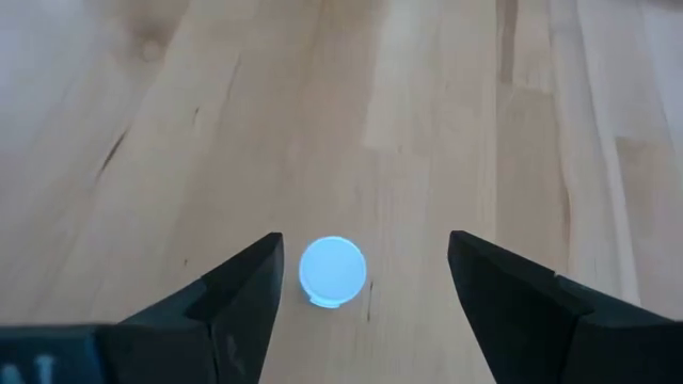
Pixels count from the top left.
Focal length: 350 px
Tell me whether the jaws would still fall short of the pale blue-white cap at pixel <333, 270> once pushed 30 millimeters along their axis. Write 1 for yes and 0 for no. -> 0
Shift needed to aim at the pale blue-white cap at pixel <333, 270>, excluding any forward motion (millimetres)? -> left 13; down 22
